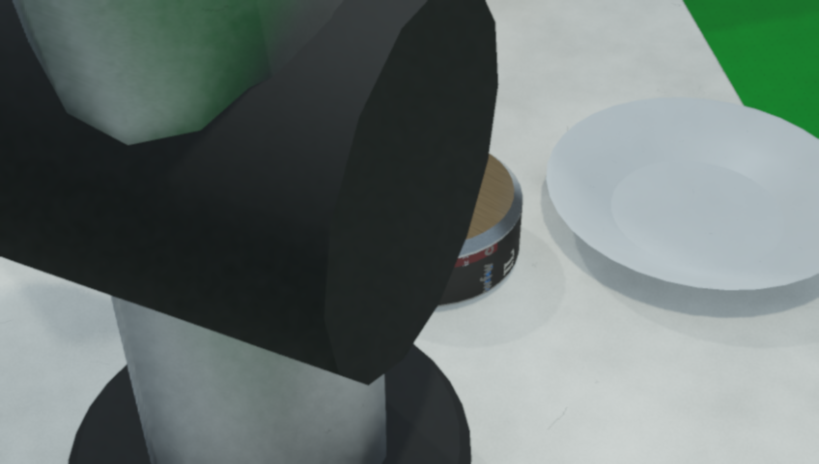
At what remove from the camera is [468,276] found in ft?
1.551

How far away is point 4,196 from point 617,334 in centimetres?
27.4

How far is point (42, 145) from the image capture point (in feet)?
0.865

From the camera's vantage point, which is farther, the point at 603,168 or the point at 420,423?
the point at 603,168

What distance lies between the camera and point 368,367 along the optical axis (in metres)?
0.286

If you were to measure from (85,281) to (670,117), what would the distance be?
0.355 m

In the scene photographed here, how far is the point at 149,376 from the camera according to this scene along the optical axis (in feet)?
1.060

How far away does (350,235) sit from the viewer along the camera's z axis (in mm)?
250

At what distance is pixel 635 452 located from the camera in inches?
16.70

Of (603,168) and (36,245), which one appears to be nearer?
(36,245)

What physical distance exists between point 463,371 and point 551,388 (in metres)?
0.036

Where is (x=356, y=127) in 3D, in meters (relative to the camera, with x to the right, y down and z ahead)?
(-0.011, -0.022, 0.237)

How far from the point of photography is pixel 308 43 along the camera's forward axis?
0.248 meters

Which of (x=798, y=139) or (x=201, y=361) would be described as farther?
(x=798, y=139)

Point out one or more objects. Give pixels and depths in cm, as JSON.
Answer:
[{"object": "plate", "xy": [692, 191], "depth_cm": 53.8}]

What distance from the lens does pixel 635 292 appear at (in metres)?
0.491

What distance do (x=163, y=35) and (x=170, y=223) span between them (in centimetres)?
4.7

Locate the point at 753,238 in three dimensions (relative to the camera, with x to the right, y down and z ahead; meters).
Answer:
(0.156, 0.003, 0.512)
